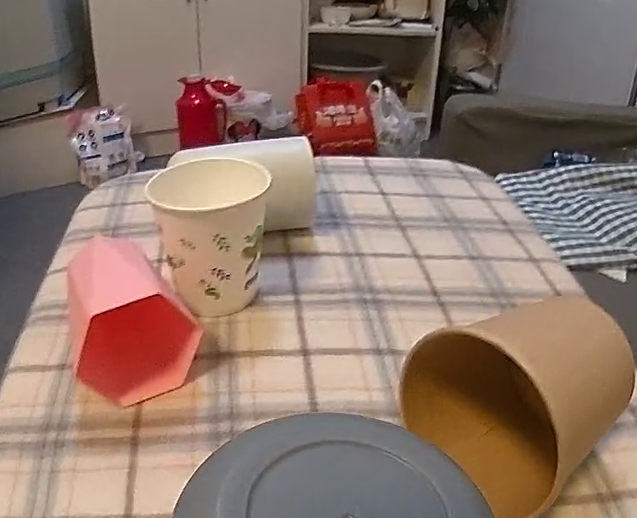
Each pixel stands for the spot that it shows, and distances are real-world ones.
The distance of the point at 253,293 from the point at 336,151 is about 149.0 cm.
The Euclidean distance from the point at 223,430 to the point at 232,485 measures 17.1 cm.
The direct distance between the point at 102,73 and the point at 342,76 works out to 81.8 cm.
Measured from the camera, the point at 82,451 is 24.2 cm away.
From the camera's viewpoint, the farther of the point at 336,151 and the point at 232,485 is the point at 336,151.
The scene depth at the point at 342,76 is 188.3 cm.
